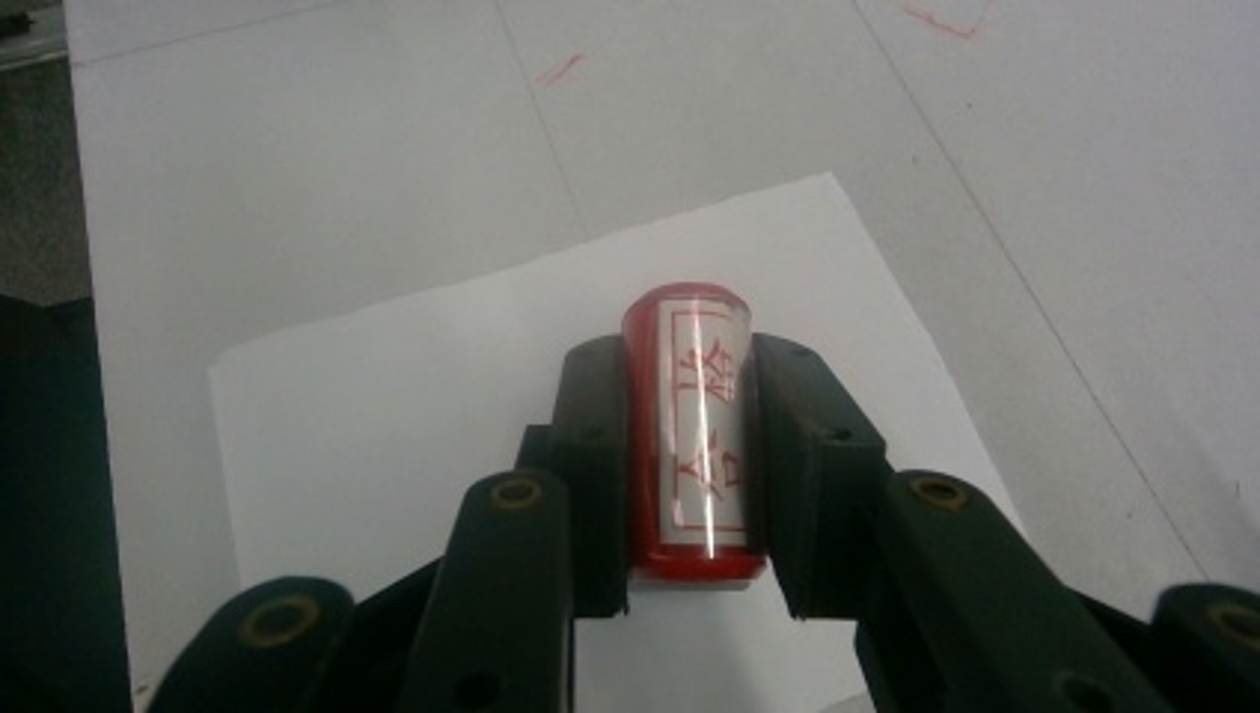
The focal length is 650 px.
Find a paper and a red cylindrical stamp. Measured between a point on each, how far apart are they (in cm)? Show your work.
Paper: at (378, 402), depth ≈ 13.2 cm
Red cylindrical stamp: at (684, 328), depth ≈ 9.9 cm
Gap in the image plane ≈ 6.1 cm
Depth gap = 13.2 − 9.9 = 3.3 cm
Total distance = √(gap in the image plane² + depth gap²) = √(6.1² + 3.3²) = 6.9 cm
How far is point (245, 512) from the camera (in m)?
0.12
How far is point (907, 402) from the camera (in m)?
0.14
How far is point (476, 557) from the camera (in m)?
0.06
